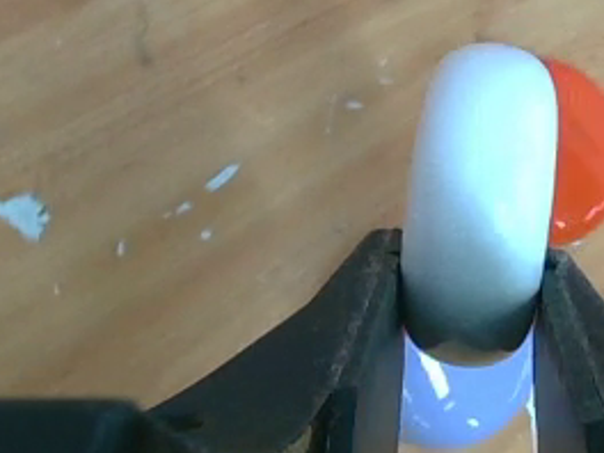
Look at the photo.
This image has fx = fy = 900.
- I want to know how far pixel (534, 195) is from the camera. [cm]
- It's 11.8 centimeters away.
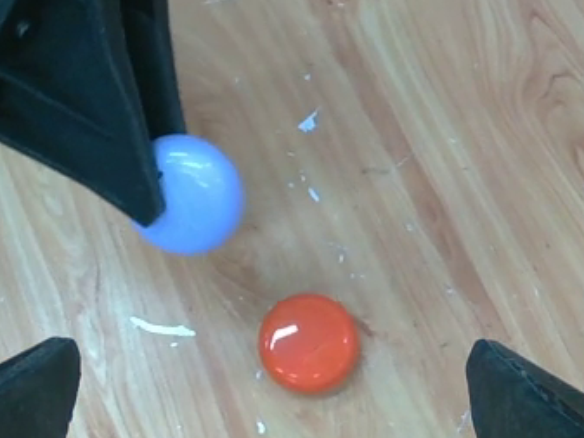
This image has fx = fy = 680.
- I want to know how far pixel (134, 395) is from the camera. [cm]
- It's 33.5 centimeters away.
